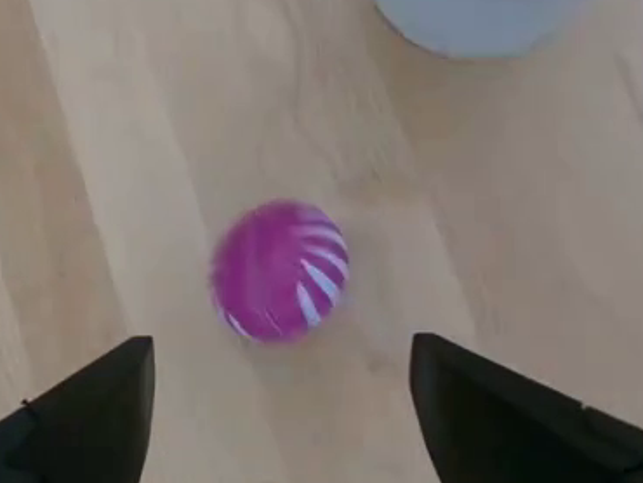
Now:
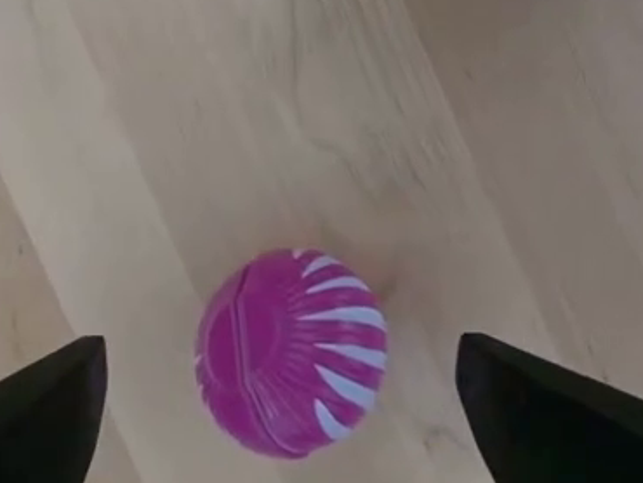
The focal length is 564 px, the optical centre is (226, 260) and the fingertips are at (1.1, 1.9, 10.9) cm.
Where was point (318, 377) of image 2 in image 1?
[305, 273]
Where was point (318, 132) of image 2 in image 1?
[309, 138]
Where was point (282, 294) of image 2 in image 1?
[284, 223]
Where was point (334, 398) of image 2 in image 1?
[315, 289]
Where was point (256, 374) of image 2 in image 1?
[260, 271]
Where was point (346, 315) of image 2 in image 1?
[327, 238]
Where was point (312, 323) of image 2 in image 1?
[303, 240]
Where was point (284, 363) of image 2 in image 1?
[281, 263]
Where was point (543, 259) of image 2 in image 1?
[459, 239]
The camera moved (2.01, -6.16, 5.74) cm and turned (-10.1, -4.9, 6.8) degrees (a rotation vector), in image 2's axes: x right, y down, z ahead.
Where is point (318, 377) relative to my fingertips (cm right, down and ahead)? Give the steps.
Match in image 1: (305, 273)
Lens distortion: small
Without the rotation = (305, 273) rotated by (10.1, 4.9, -6.8) degrees = (351, 160)
Shift in y = 160 - 377 = -217 px
Pixels from centre = 160 - 260 = -100 px
Depth = (focal length * move down - pixels from centre * move ahead) / shift = (564 * (-6.16) - (-100) * 5.74) / (-217) = (-3474.24 - (-574)) / (-217) = -2900.24 / (-217) = 13.4 cm
Right of the camera = (x - centre x) * depth / focal length = (318 - 226) * 13.4 / 564 = 2.2 cm
Down from the camera = (y - centre y) * depth / focal length = (377 - 260) * 13.4 / 564 = 2.8 cm
Offset = (right, down, depth) - fingertips = (2.2, 2.8, 13.4) - (1.1, 1.9, 10.9) = (1.1, 0.9, 2.5) cm
If I closed now, would that point be between the fingertips? no
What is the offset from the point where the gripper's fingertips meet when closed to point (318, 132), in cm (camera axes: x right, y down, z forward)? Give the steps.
Match in image 1: (309, 138)
Lens distortion: small
Without the rotation = (309, 138) rotated by (10.1, 4.9, -6.8) degrees = (343, 13)
Shift in y = 13 - 132 = -119 px
Pixels from centre = 13 - 260 = -247 px
Depth = (focal length * move down - pixels from centre * move ahead) / shift = (564 * (-6.16) - (-247) * 5.74) / (-119) = (-3474.24 - (-1417.78)) / (-119) = -2056.46 / (-119) = 17.3 cm
Right of the camera = (x - centre x) * depth / focal length = (318 - 226) * 17.3 / 564 = 2.8 cm
Down from the camera = (y - centre y) * depth / focal length = (132 - 260) * 17.3 / 564 = -3.9 cm
Offset = (right, down, depth) - fingertips = (2.8, -3.9, 17.3) - (1.1, 1.9, 10.9) = (1.7, -5.8, 6.4) cm
If I closed now, would that point be between the fingertips? no
